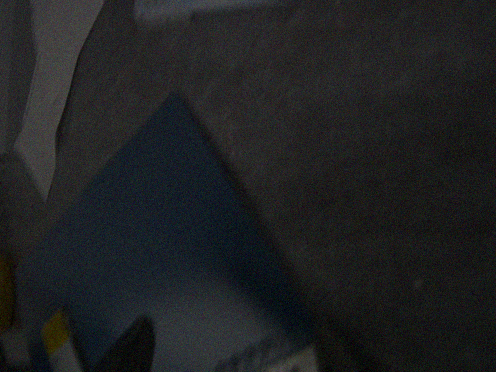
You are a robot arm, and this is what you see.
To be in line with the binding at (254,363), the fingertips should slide nine millimetres right.
